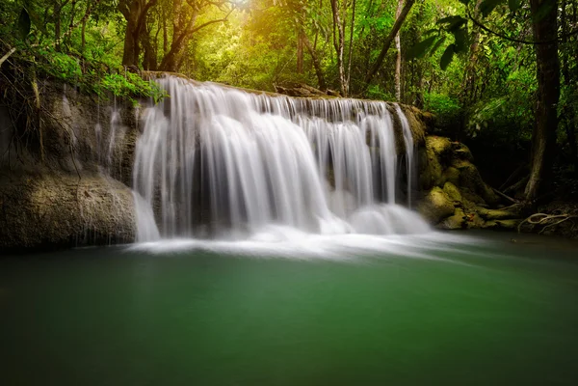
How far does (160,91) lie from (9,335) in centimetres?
491

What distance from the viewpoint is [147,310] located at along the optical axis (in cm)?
304

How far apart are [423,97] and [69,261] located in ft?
41.2

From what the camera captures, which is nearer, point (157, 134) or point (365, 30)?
point (157, 134)

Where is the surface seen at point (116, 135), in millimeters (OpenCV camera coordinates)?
(-3095, -1026, 6047)

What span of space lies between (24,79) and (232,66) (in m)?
15.5

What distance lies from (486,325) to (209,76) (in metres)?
19.2

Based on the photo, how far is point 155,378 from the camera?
204 cm

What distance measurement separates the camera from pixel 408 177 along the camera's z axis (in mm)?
9617

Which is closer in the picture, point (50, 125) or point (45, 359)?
point (45, 359)

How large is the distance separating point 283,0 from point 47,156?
17.8ft

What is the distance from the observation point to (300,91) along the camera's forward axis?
10.7m

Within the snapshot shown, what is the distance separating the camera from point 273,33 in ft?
50.2

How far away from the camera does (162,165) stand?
254 inches

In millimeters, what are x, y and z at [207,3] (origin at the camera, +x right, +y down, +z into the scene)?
(-2550, -5931, 10586)

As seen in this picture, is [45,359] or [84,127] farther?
[84,127]

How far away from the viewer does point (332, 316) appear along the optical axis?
9.81 feet

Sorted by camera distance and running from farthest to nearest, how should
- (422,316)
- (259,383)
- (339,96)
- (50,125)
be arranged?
1. (339,96)
2. (50,125)
3. (422,316)
4. (259,383)

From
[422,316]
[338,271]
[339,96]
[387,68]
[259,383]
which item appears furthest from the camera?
[387,68]

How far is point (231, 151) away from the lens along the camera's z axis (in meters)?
7.09

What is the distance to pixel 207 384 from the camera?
2.00 m

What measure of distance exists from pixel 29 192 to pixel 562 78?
1174 cm

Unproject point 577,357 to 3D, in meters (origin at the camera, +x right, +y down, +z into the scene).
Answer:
(2.03, 1.16, 2.38)
